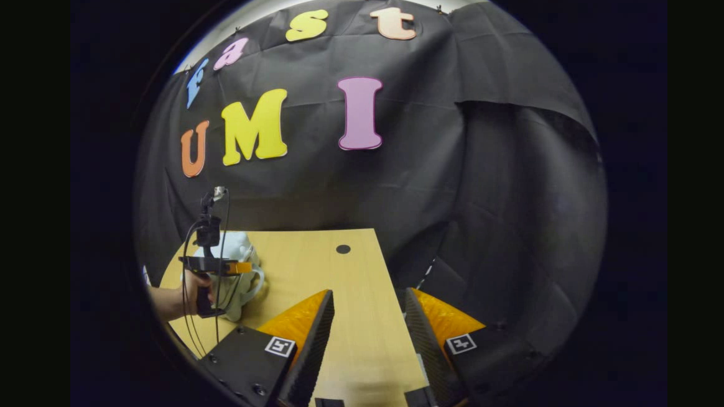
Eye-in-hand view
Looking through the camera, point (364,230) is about 0.855 meters away.
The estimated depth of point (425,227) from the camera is 0.898 meters.
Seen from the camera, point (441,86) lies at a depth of 0.648 meters.
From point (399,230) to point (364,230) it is 0.162 meters.
